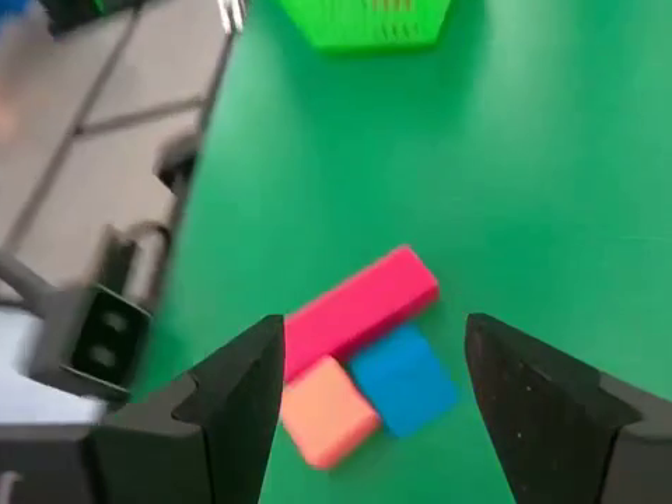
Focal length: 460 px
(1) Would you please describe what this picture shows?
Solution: Two black gripper fingers point towards a pinkish-red bar, a blue cube and an orange-pink cube grouped on a green surface, with a bright green container beyond them and blurry dark equipment to the left.
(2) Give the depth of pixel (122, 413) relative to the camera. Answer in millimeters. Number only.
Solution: 60
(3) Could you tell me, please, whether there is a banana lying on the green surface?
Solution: No, there isn't.
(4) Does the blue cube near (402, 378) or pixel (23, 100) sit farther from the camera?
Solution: pixel (23, 100)
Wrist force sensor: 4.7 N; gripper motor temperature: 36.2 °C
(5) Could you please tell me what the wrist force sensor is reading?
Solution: 4.7 N
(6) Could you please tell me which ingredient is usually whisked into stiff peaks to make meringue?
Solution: Egg whites
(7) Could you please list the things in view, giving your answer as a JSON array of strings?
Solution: ["pinkish-red rectangular block", "blue cube", "orange-pink cube", "bright green container", "green surface", "black gripper fingers", "blurry dark equipment"]
